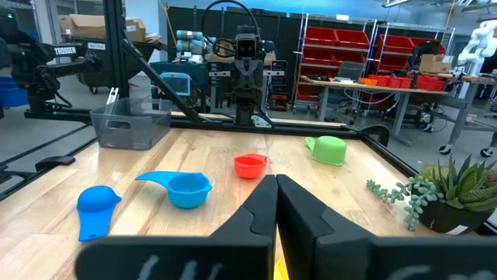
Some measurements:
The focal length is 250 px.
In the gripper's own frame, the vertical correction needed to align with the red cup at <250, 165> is 16.6 cm down.
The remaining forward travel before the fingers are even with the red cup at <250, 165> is 35.7 cm.
